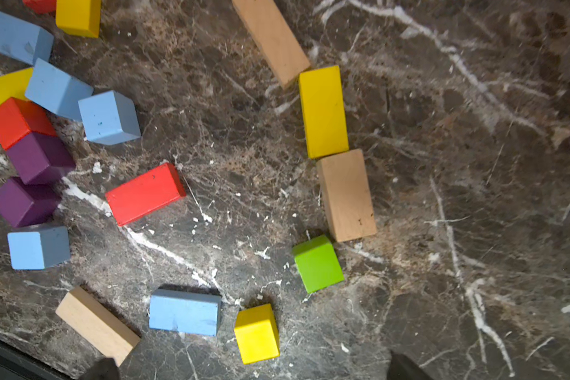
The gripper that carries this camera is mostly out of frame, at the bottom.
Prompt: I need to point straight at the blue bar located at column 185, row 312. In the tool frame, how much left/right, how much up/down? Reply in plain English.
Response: The sideways and vertical offset from the gripper's axis to the blue bar located at column 185, row 312 is 0.058 meters to the left and 0.087 meters down.

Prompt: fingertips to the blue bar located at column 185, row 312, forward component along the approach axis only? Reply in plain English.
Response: About 0.113 meters.

